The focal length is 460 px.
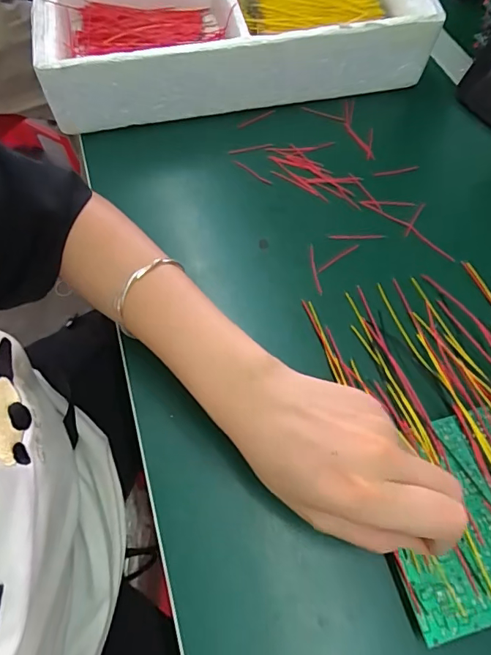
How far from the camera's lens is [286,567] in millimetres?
303

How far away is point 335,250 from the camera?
386mm

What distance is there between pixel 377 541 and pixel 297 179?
0.289 m

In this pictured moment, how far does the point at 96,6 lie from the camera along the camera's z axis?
45.4cm

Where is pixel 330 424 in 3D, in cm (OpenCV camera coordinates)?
(4.3, 4.7, 25.1)

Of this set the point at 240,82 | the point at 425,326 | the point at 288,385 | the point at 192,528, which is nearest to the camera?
the point at 288,385

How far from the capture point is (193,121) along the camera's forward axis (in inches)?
17.55

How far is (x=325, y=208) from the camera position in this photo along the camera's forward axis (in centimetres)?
40.0

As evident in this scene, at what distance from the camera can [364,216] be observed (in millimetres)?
401

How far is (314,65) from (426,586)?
0.412m

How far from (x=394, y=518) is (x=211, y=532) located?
5.08 inches

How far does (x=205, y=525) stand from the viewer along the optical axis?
315mm

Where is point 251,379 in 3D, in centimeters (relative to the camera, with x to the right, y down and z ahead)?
(0.3, 2.6, 26.9)

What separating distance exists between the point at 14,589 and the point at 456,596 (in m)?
0.228

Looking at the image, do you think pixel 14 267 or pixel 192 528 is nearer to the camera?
pixel 14 267

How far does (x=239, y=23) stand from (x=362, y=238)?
25.2 cm

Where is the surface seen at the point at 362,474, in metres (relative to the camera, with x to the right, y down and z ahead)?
(0.054, 0.065, 0.233)

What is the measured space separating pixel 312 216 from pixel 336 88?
0.527 ft

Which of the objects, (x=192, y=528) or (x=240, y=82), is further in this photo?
(x=240, y=82)

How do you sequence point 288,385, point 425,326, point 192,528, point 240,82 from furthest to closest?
point 240,82 → point 425,326 → point 192,528 → point 288,385

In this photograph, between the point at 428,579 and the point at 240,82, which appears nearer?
the point at 428,579

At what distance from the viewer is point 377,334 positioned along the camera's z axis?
0.356 metres

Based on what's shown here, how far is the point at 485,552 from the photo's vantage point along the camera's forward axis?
0.963 ft
